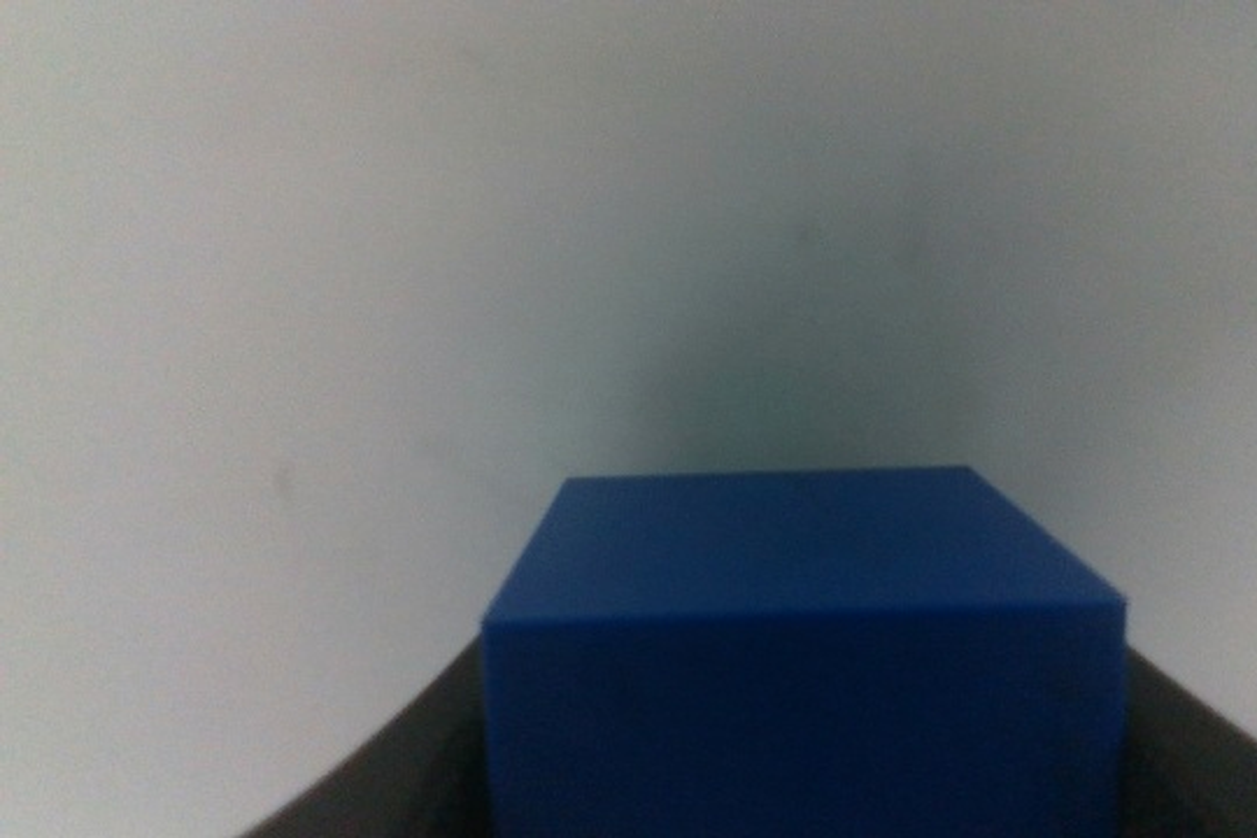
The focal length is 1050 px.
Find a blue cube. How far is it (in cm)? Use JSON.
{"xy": [801, 652], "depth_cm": 9.3}
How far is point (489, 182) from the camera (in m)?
0.144
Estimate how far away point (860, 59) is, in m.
0.145
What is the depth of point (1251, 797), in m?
0.077
